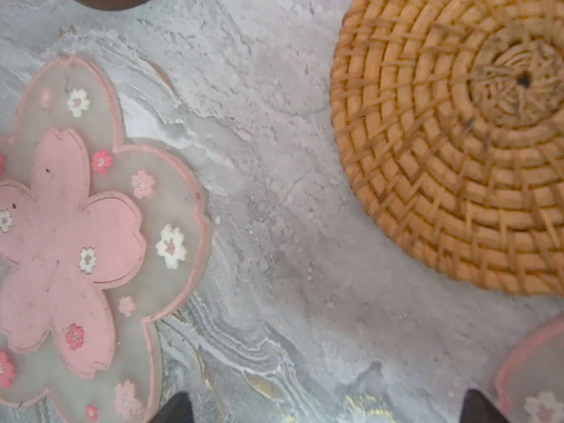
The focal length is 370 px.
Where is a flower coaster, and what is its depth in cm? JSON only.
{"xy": [81, 221], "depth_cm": 15.8}
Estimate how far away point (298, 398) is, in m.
0.12
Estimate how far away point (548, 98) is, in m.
0.09
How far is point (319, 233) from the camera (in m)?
0.12
